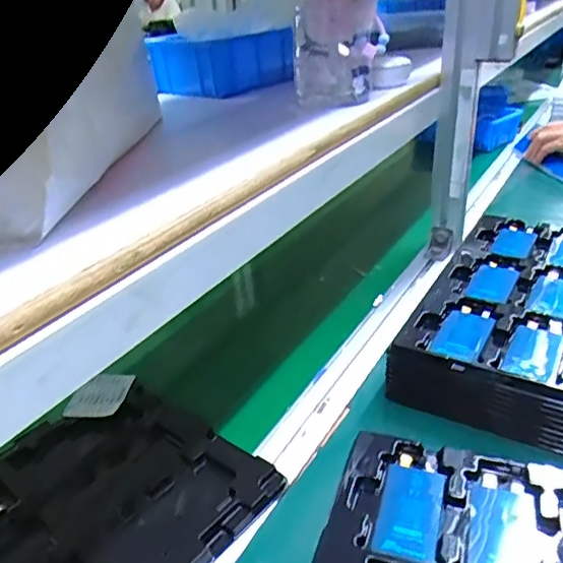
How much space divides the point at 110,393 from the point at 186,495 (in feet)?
0.489

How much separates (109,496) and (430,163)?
55.1 cm

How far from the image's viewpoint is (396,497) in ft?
1.401

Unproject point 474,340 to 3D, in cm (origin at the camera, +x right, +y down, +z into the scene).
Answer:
(17.0, 5.2, 51.0)

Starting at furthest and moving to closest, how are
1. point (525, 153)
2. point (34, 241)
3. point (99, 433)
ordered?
point (525, 153) > point (99, 433) > point (34, 241)

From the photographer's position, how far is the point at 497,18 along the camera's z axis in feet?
2.031

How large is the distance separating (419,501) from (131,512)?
0.703ft

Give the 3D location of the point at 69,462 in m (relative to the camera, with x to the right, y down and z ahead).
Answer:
(-0.175, 0.150, 0.479)

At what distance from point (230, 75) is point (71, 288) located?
0.436 meters

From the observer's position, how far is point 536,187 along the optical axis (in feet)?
3.295

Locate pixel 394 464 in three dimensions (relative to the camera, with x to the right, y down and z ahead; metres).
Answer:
(0.088, 0.143, 0.451)

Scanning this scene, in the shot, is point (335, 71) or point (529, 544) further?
point (335, 71)

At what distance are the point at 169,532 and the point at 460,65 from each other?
0.574 m

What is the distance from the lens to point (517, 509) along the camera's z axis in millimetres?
412

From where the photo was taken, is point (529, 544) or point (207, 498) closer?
point (529, 544)

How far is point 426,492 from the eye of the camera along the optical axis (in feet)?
1.395

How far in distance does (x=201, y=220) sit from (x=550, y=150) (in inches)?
32.81

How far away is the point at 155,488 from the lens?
0.454m

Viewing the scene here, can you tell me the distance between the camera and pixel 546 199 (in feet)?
3.230

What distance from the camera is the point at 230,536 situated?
0.412 meters

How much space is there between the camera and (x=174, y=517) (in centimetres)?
42.5

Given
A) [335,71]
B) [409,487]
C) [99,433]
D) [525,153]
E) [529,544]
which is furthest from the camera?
[525,153]

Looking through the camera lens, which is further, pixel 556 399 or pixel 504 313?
pixel 504 313
